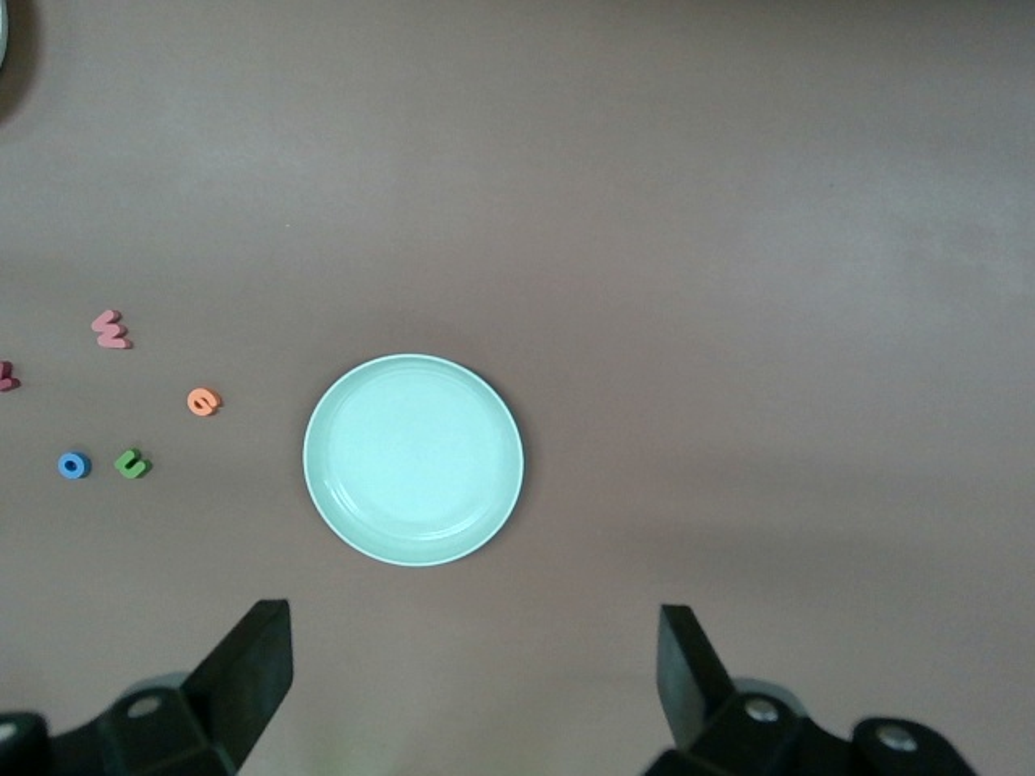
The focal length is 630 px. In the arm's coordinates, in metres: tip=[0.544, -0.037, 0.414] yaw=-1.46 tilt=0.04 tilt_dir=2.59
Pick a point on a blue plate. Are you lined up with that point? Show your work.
Blue plate: at (411, 456)
Where the gripper would land: (515, 390)
Offset right in the image ≈ -0.097 m
Offset up in the image ≈ -0.061 m
Image right, in the arm's axes = (cos(yaw), sin(yaw)) = (cos(-1.46), sin(-1.46)) = (0.111, -0.994)
Image up, in the arm's axes = (-sin(yaw), cos(yaw)) = (0.994, 0.111)
Move = offset right · image right + offset up · image up = -0.097 · (0.111, -0.994) + (-0.061) · (0.994, 0.111) = (-0.071, 0.090) m
New position = tip + move = (0.544, -0.037) + (-0.071, 0.090) = (0.473, 0.053) m
Distance to move = √((-0.071)² + 0.090²) = 0.115 m
Lined up (within 0.02 m)? 0.115 ≥ 0.02, so no
